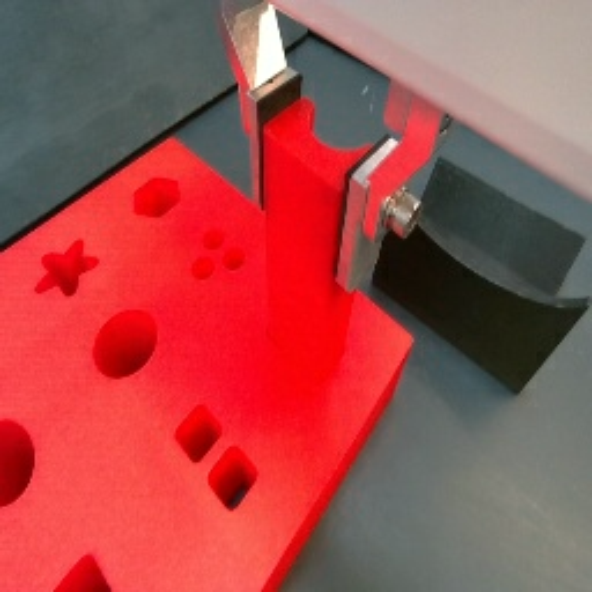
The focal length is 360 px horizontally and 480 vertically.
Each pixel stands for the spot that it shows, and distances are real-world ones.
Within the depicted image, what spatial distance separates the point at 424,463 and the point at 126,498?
16.6 cm

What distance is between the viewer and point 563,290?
284 mm

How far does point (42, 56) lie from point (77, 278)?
17.8cm

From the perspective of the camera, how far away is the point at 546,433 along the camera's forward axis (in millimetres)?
228

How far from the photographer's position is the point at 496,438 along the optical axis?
0.743ft

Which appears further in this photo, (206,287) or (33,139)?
(33,139)

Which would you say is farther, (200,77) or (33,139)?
(200,77)

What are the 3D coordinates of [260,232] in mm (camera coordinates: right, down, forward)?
(-19, -33, 243)

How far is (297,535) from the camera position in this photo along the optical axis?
0.16 meters

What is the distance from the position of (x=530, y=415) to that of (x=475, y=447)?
0.04 m

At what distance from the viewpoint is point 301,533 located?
0.17m

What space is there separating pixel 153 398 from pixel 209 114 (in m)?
0.29

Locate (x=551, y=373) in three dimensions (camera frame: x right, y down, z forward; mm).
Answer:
(182, 39, 249)

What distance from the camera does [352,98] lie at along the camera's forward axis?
422 millimetres

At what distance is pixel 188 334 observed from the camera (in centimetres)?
20.3

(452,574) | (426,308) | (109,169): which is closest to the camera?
(452,574)

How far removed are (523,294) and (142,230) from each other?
238 mm

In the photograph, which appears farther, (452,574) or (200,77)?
(200,77)

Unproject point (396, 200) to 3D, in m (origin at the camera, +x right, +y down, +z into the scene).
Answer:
(0.032, -0.022, 0.107)

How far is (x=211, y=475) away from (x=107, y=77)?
0.31 meters

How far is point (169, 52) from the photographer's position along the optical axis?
379mm

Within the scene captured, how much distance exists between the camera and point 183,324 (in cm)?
20.6

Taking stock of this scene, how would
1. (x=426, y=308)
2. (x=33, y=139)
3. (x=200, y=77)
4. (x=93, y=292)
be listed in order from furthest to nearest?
(x=200, y=77) > (x=33, y=139) > (x=426, y=308) > (x=93, y=292)
